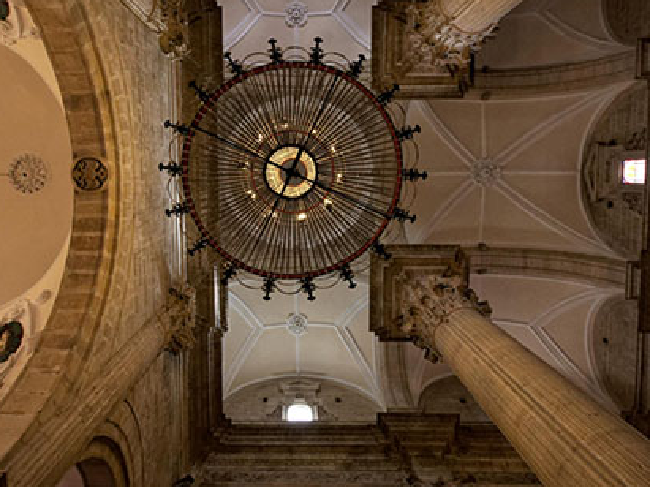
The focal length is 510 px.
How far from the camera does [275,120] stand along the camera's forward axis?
6.11 m

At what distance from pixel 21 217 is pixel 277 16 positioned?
25.6ft

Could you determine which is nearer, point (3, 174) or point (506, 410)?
point (506, 410)

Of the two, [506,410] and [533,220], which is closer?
[506,410]

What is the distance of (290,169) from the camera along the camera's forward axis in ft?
17.7

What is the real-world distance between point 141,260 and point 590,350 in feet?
35.9

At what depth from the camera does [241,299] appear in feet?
48.5

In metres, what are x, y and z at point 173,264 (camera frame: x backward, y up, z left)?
(-8.22, -0.32, 2.52)

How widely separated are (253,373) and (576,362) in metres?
8.61

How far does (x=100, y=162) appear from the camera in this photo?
20.2ft

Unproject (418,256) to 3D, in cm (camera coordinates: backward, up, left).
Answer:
(-985, -20, -169)

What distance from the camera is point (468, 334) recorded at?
7.72m

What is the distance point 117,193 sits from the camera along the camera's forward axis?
250 inches

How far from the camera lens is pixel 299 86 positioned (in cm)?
579

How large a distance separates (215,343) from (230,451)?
2.08 m

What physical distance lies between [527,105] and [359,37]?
4.29 m

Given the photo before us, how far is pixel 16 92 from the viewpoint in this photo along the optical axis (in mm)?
7387

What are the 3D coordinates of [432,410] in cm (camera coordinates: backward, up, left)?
(-1376, -419, -266)

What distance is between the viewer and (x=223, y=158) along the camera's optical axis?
257 inches

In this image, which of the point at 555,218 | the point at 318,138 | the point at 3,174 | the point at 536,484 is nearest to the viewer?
the point at 318,138

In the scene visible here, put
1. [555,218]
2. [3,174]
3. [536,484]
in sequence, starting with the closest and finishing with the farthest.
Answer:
[3,174] < [536,484] < [555,218]

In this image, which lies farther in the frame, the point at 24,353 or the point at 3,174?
the point at 3,174

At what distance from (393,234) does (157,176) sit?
7324 millimetres
